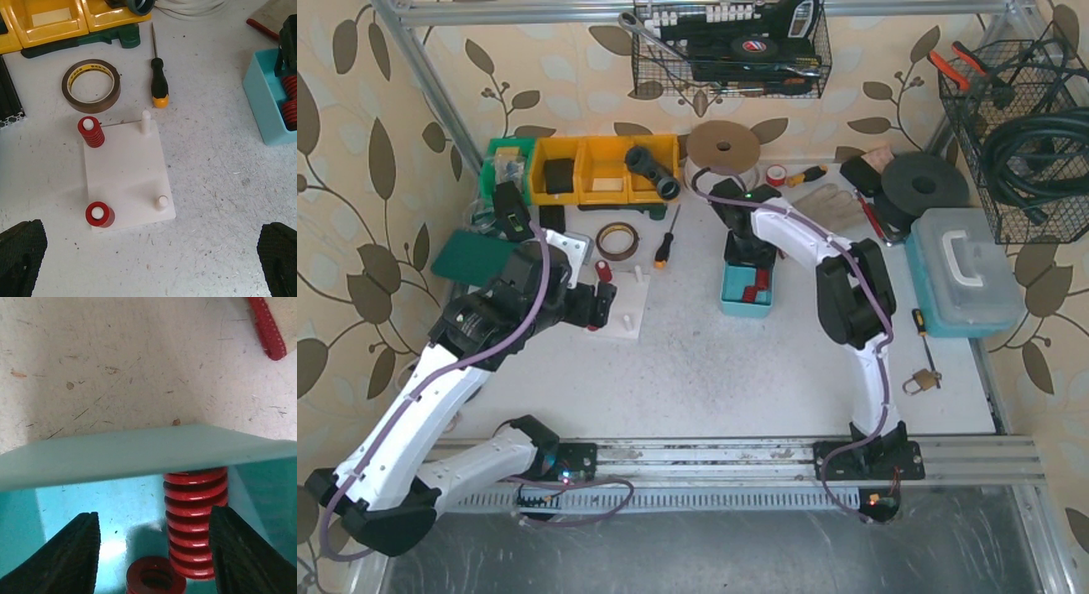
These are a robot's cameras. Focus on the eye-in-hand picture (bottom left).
you're the gripper. is the large red spring at pixel (195,524) less than 0.5 inches from your fingertips?
=> no
